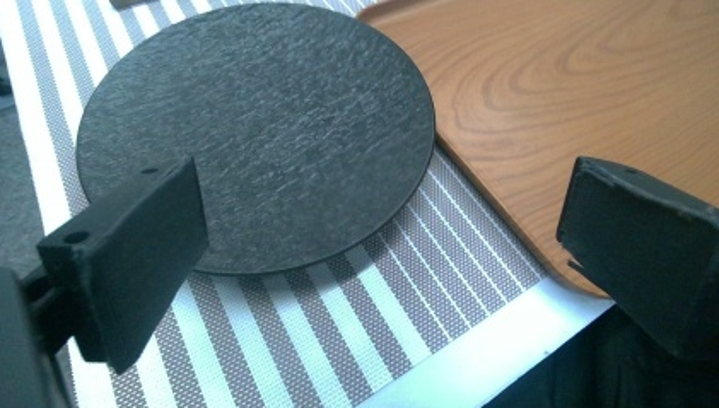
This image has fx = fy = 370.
striped mat (x, y): (x=354, y=314)
dark round plate pixel: (x=251, y=128)
